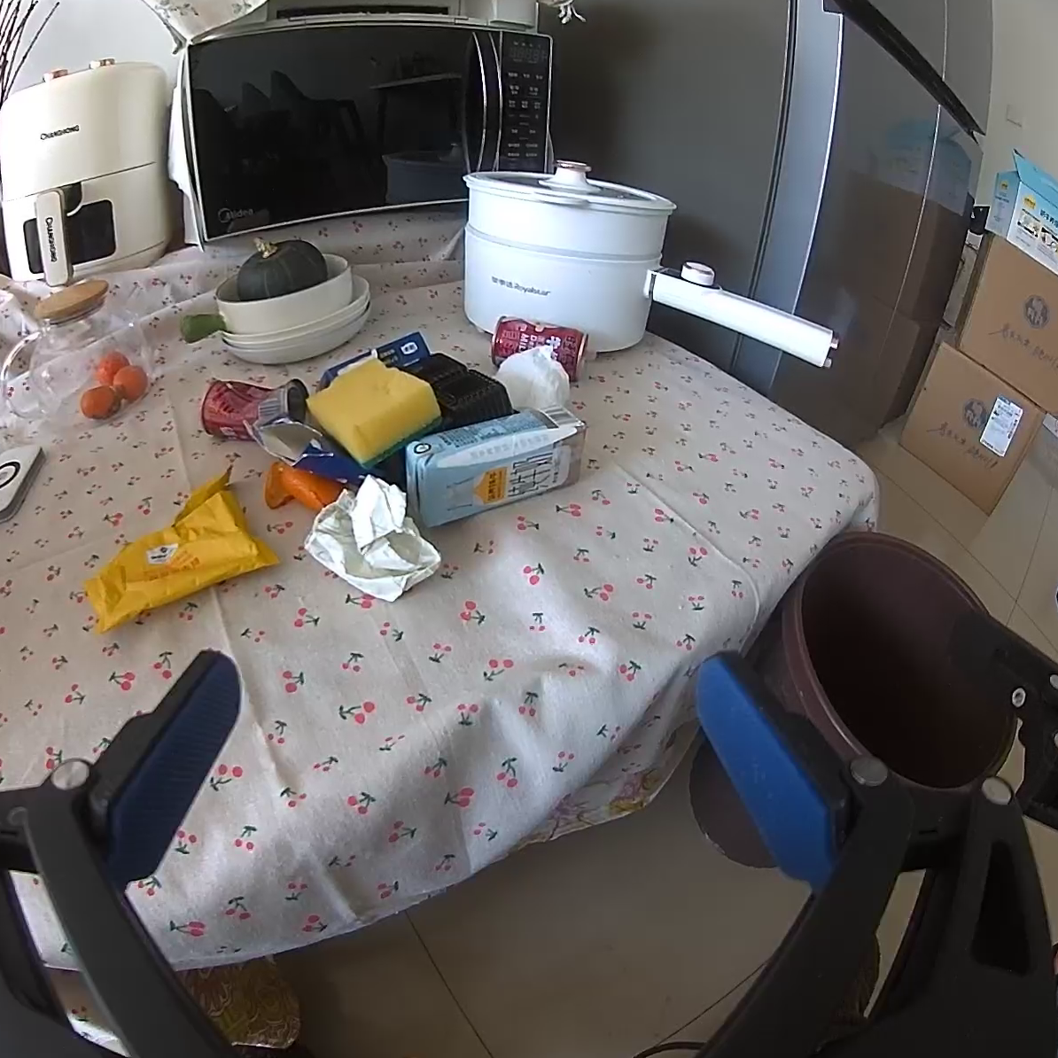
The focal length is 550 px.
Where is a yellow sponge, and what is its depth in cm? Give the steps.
Position in the image: (374, 404)
Edge pixels: (331, 435), (418, 378)
Size in pixels = sqrt((418 - 331)^2 + (435 - 378)^2) = 104 px
Physical size ≈ 6.6 cm
Distance = focal length * physical size / size in pixels = 550 * 6.6 / 104 = 34.9 cm
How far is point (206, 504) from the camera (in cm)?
34.1
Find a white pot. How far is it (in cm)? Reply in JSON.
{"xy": [566, 248], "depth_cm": 47.5}
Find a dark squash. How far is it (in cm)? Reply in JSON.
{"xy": [280, 268], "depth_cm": 49.6}
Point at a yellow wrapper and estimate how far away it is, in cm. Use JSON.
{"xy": [206, 544], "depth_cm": 31.6}
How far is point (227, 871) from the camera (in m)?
0.186
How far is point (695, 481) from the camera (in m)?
0.397
